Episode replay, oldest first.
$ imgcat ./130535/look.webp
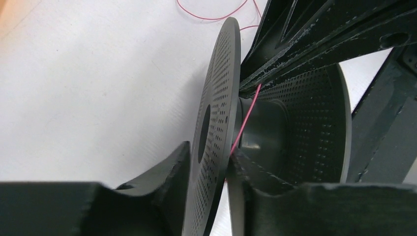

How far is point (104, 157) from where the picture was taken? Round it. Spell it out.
twenty-seven centimetres
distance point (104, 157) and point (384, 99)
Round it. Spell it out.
forty-four centimetres
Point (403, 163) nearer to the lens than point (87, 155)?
no
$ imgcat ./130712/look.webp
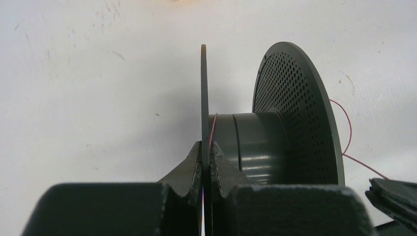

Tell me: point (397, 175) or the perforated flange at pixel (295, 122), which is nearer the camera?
the perforated flange at pixel (295, 122)
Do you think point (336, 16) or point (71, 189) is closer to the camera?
point (71, 189)
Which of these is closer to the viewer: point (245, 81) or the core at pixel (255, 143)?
the core at pixel (255, 143)
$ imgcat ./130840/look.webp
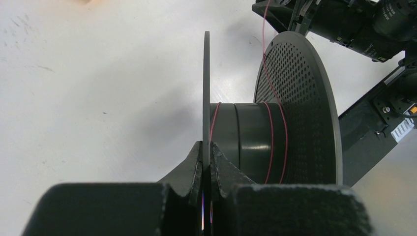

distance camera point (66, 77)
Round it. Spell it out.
thirty-six centimetres
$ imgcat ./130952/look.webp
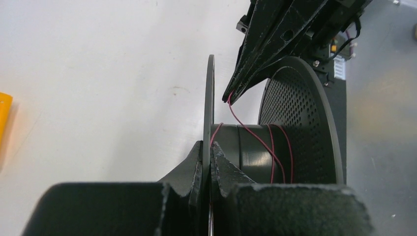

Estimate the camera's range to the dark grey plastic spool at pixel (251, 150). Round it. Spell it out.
seventeen centimetres
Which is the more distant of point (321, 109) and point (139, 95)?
point (139, 95)
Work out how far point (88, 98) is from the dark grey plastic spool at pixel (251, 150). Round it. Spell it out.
thirty-five centimetres
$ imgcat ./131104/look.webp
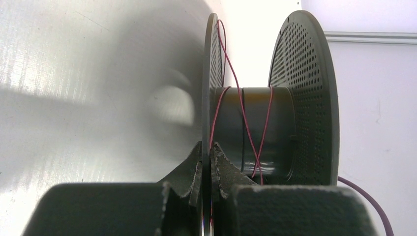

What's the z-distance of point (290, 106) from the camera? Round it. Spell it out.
sixteen centimetres
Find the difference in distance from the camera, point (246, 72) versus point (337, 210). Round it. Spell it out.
thirty-two centimetres
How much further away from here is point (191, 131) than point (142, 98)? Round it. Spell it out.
seven centimetres
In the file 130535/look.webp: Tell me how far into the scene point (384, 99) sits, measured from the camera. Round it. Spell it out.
thirty-five centimetres
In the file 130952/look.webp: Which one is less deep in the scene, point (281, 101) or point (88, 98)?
point (281, 101)
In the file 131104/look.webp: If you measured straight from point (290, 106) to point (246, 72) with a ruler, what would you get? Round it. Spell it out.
twenty centimetres
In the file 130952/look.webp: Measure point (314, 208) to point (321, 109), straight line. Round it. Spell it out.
ten centimetres
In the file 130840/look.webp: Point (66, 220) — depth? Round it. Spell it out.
three centimetres
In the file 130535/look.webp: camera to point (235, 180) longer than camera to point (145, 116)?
no
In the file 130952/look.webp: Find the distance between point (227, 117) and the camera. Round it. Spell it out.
forty-three centimetres
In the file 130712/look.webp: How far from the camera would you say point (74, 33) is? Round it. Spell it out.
thirty-six centimetres
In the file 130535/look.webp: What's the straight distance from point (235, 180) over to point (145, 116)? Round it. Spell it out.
twenty-two centimetres
